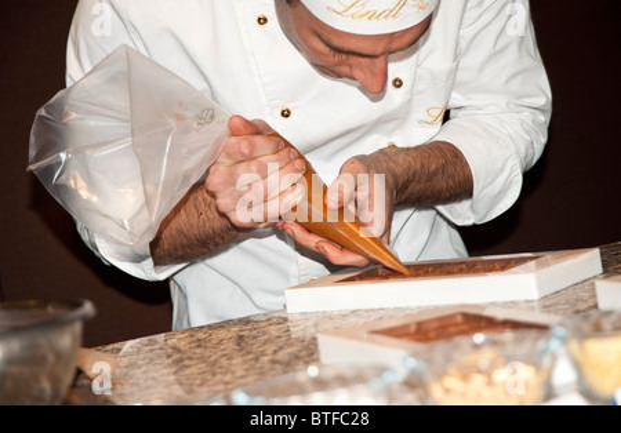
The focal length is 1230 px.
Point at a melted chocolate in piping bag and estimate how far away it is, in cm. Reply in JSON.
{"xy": [337, 222], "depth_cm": 126.5}
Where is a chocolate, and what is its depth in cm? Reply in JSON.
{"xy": [443, 269], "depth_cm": 123.5}
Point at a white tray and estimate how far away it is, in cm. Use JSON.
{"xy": [450, 287], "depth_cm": 116.0}
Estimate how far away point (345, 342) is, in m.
1.013
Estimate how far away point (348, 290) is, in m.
1.207
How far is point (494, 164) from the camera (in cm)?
152.4
